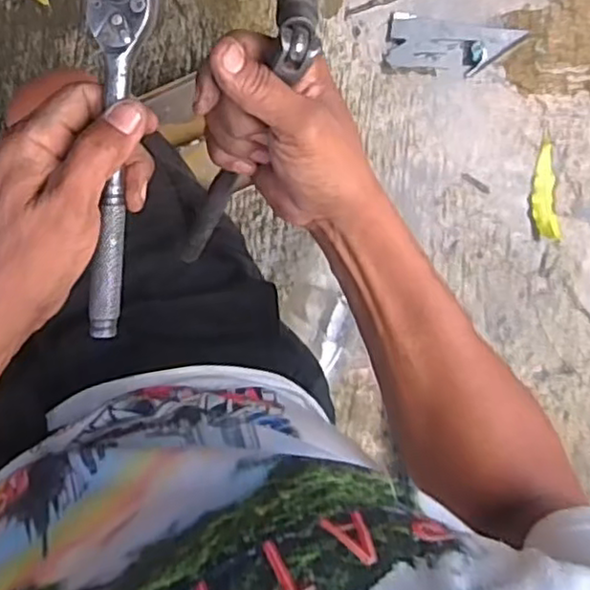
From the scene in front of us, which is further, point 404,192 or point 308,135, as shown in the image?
point 404,192

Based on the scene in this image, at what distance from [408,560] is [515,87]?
753 mm

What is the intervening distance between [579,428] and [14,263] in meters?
0.792

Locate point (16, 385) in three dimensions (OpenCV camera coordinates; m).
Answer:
(-0.220, 0.069, 0.525)

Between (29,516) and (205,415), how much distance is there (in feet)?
0.364

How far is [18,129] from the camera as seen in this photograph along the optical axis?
303 millimetres

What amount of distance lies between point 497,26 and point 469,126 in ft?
0.453

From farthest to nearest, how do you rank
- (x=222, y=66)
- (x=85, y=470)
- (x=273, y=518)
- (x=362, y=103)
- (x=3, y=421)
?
1. (x=362, y=103)
2. (x=3, y=421)
3. (x=85, y=470)
4. (x=222, y=66)
5. (x=273, y=518)

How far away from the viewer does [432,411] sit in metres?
0.426

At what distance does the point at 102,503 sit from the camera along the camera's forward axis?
13.71 inches

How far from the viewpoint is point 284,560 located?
268 millimetres

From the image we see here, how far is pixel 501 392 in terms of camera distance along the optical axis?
0.424 m

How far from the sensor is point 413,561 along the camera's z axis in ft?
0.866

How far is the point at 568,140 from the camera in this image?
35.21 inches

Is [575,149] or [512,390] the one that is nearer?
[512,390]

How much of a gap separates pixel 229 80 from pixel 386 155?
0.559m

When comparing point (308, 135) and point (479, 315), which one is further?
point (479, 315)

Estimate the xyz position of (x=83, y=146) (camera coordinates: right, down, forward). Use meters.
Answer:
(-0.100, -0.071, 0.300)

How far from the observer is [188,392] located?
1.530 feet

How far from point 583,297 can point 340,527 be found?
72.6 cm

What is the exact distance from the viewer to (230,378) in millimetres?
544

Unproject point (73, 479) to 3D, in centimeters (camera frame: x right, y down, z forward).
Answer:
(-12.1, 9.6, 37.1)

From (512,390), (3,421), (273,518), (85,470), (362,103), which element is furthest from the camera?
(362,103)
